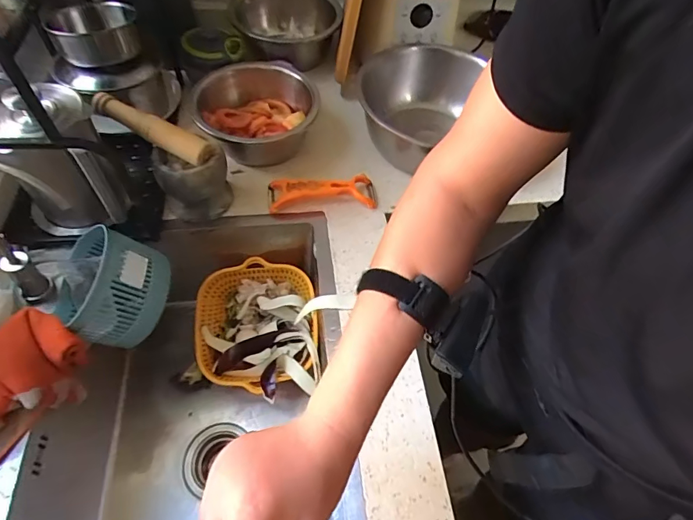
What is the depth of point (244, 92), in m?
0.733
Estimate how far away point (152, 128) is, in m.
0.595
